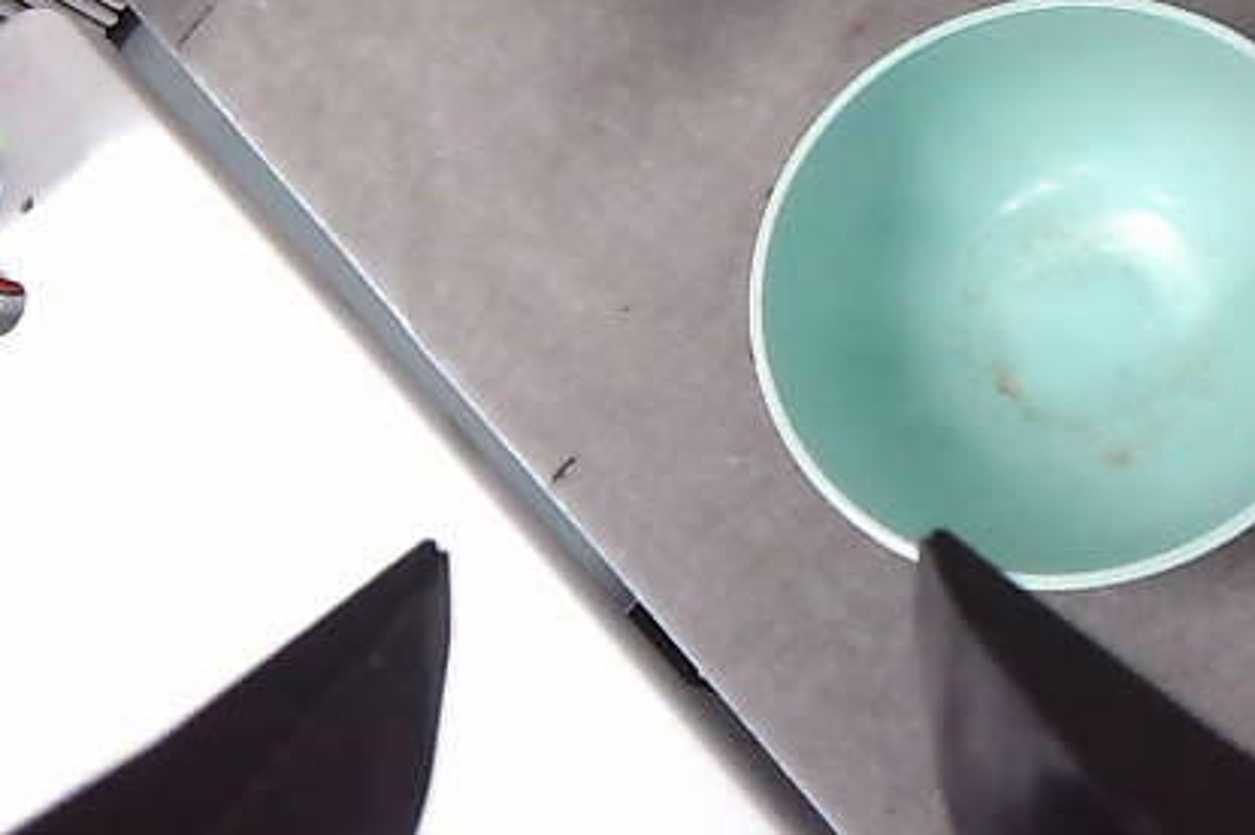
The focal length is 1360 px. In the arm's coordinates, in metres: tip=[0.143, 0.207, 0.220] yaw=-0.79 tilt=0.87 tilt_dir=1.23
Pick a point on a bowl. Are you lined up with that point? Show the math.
Bowl: pixel (1065, 301)
Spot straight below the gripper: (1111, 719)
Gap right in the picture: about 0.001 m
Gap up in the picture: about 0.091 m
Picture right, in the arm's axes = (cos(yaw), sin(yaw)) = (cos(-0.79), sin(-0.79)) = (0.704, -0.710)
Picture up, in the arm's axes = (-sin(yaw), cos(yaw)) = (0.710, 0.704)
Move = gap right * picture right + gap up * picture up = 0.001 * (0.704, -0.710) + 0.091 * (0.710, 0.704) = (0.065, 0.063) m
Target = tip + move = (0.143, 0.207) + (0.065, 0.063) = (0.208, 0.270) m
Length of the move = sqrt(0.065^2 + 0.063^2) = 0.091 m
Lined up (within 0.02 m)? 0.091 >= 0.02, so no
